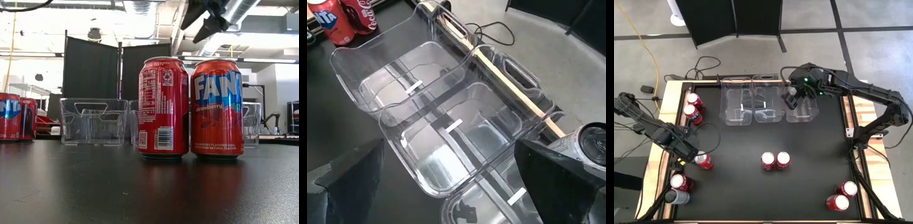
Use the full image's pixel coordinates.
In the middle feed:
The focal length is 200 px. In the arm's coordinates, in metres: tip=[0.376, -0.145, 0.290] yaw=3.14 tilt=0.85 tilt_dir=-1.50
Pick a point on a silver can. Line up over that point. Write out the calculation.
Silver can: pixel (601, 146)
Where the gripper would land: (450, 199)
Offset right in the picture ≈ 0.178 m
Offset up in the picture ≈ 0.042 m
Picture right, in the arm's axes = (cos(yaw), sin(yaw)) = (cos(3.14), sin(3.14)) = (-1.000, 0.002)
Picture up, in the arm's axes = (-sin(yaw), cos(yaw)) = (-0.002, -1.000)
Move = offset right * picture right + offset up * picture up = 0.178 * (-1.000, 0.002) + 0.042 * (-0.002, -1.000) = (-0.178, -0.042) m
New position = tip + move = (0.376, -0.145) + (-0.178, -0.042) = (0.198, -0.187) m
Length of the move = sqrt((-0.178)^2 + (-0.042)^2) = 0.183 m
Already lined up (within 0.02 m)? 0.183 >= 0.02, so no
